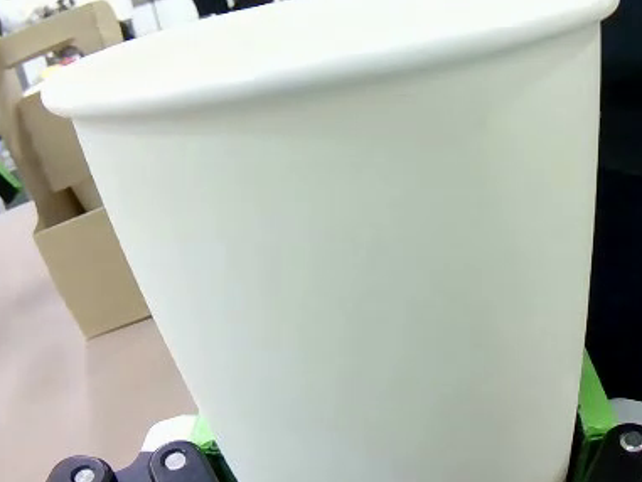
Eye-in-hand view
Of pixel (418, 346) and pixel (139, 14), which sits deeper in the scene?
Pixel (139, 14)

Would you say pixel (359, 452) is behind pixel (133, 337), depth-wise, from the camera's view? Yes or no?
No

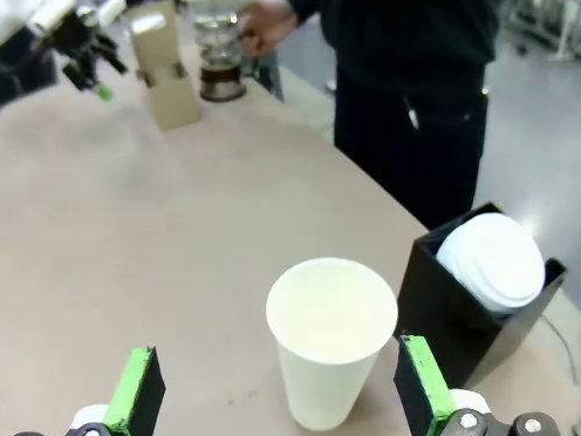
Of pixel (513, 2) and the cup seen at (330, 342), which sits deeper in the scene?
Pixel (513, 2)

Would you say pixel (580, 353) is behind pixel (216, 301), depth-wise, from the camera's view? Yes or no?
Yes

